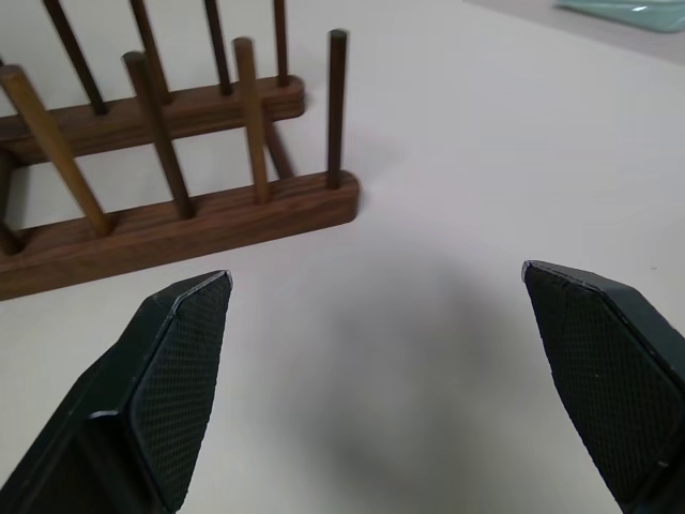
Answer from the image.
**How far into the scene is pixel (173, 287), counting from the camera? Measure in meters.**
0.086 m

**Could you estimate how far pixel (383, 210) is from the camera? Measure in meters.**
0.212 m

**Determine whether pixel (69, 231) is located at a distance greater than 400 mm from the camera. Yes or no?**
No

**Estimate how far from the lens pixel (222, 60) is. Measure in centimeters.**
23.4 cm

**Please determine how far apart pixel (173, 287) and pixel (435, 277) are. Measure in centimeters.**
12.5 cm

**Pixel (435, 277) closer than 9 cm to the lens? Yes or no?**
No

